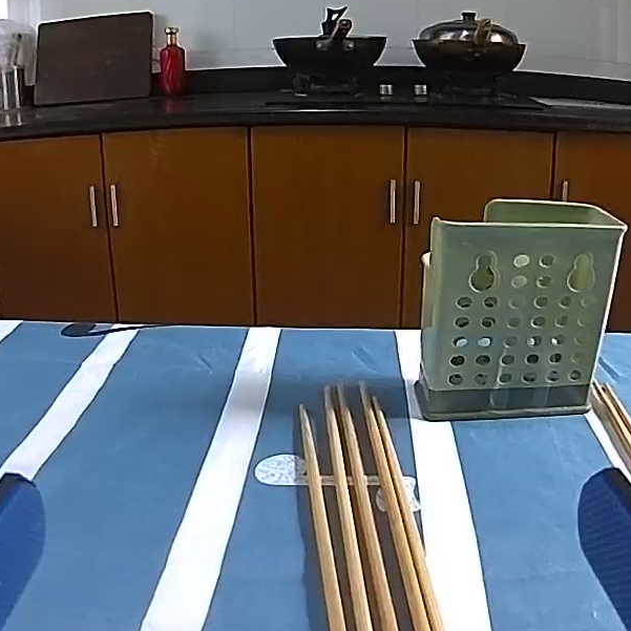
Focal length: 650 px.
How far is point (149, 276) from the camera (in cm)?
162.6
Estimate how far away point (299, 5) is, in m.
1.893
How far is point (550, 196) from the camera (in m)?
1.513
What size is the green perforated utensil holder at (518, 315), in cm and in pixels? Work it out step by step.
Real span: about 15.3 cm
Edge pixels: (515, 416), (527, 199)
Span in the image = sqrt((527 - 515)^2 + (416 - 199)^2) = 217 px
